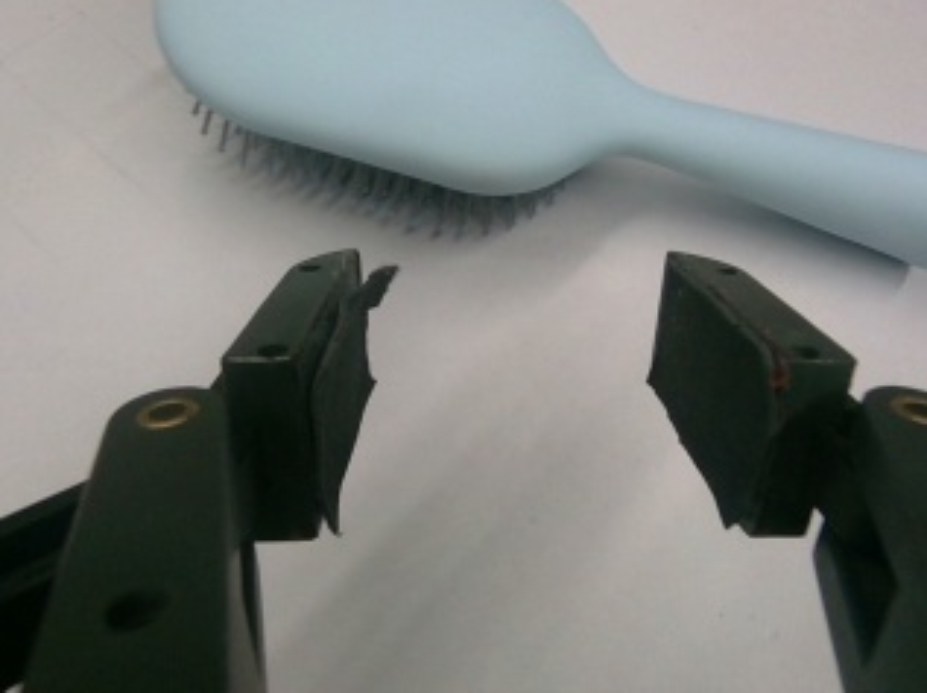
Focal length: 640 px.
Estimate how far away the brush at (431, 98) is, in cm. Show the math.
Actual size ≈ 19.1 cm
Endpoints: (175, 73), (906, 147)
Size in the image = sqrt((906 - 175)^2 + (147 - 73)^2) = 735 px
Depth = focal length * actual size / size in the image = 640 * 19.1 / 735 = 16.6 cm
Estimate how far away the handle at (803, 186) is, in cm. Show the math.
Actual size ≈ 2.3 cm
Endpoints: (797, 218), (816, 130)
Size in the image = sqrt((816 - 797)^2 + (218 - 130)^2) = 90 px
Depth = focal length * actual size / size in the image = 640 * 2.3 / 90 = 16.4 cm
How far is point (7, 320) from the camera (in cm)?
16.8
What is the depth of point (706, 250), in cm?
18.9
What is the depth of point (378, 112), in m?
0.153
